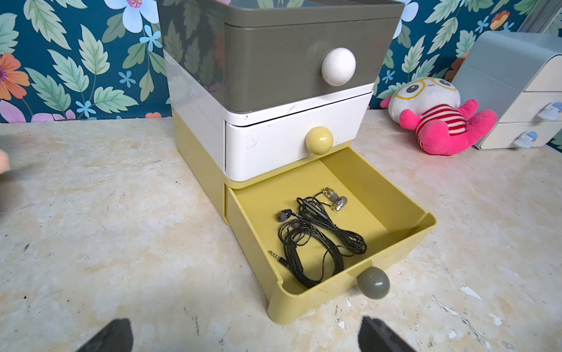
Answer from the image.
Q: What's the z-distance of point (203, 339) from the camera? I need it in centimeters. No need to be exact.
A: 21
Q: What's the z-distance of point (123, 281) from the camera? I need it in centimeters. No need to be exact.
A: 23
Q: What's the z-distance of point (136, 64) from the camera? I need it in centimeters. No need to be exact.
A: 44
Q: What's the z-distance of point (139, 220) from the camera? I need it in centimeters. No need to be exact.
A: 28
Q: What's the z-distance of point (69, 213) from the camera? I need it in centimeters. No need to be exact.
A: 27
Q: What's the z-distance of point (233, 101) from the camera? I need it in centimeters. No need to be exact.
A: 21
